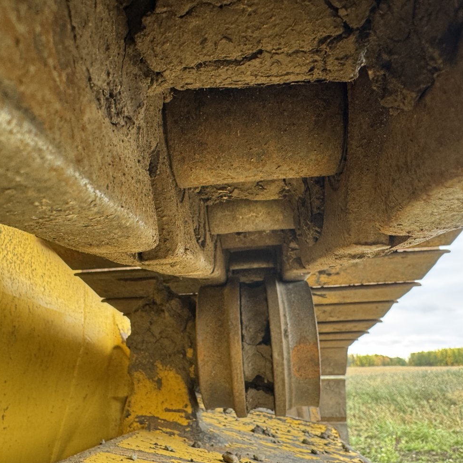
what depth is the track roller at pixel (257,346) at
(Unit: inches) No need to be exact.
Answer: 34 inches
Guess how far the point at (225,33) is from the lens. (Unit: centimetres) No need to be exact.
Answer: 48 centimetres
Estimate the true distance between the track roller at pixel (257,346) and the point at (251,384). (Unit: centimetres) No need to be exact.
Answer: 6 centimetres
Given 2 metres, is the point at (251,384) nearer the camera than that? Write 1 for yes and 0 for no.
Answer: 1
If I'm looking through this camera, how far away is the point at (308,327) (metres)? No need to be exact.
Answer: 0.88 metres
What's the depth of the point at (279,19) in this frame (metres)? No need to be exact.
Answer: 0.47 metres
